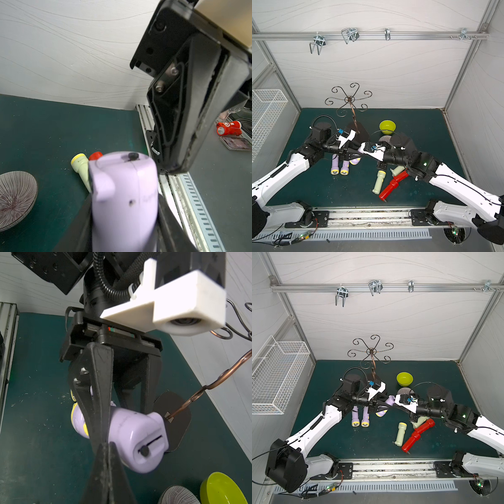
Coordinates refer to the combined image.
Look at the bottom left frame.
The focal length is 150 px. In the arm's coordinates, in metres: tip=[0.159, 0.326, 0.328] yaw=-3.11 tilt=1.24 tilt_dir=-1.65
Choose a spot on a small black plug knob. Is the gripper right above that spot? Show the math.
Small black plug knob: pixel (143, 450)
Going straight down, the gripper lands at: (59, 498)
Offset right in the picture: about 0.024 m
Offset up in the picture: about 0.002 m
Picture right, in the arm's axes = (cos(yaw), sin(yaw)) = (cos(-3.11), sin(-3.11)) = (-1.000, -0.032)
Picture up, in the arm's axes = (-sin(yaw), cos(yaw)) = (0.032, -1.000)
Move = offset right * picture right + offset up * picture up = 0.024 * (-1.000, -0.032) + 0.002 * (0.032, -1.000) = (-0.024, -0.003) m
Goal = tip + move = (0.159, 0.326) + (-0.024, -0.003) = (0.135, 0.323) m
Length of the move = sqrt((-0.024)^2 + (-0.003)^2) = 0.024 m
Lined up (within 0.02 m)? 0.024 >= 0.02, so no
